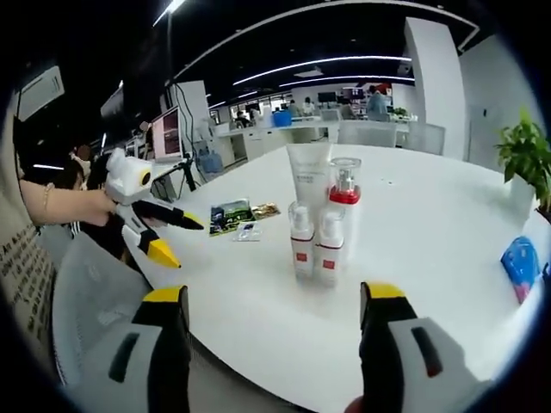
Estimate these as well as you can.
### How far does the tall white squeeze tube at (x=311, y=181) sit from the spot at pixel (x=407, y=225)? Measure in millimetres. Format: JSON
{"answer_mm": 257}

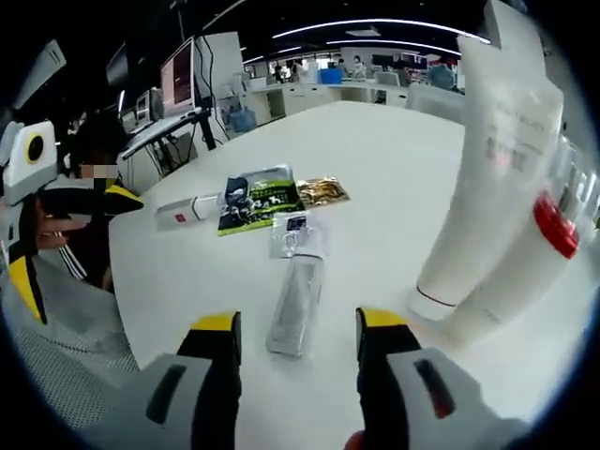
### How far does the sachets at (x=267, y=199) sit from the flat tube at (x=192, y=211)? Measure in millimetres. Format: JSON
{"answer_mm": 110}

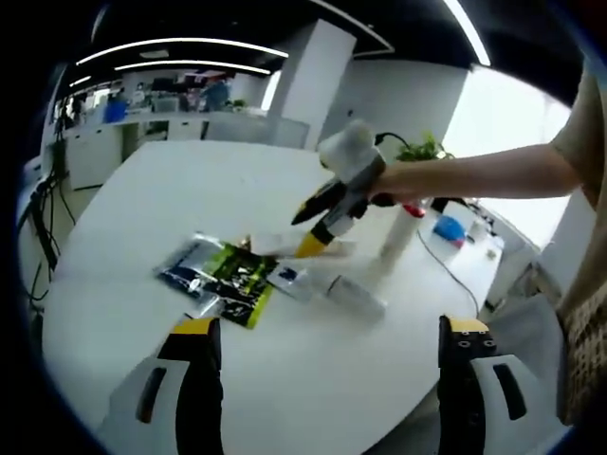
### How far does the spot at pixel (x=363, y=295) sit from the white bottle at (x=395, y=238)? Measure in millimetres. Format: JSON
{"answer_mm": 139}

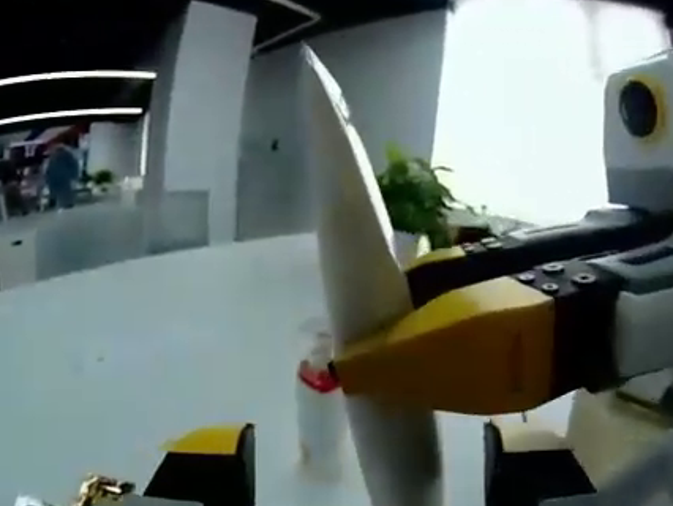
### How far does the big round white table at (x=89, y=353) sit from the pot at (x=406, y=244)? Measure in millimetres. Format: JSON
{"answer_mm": 841}

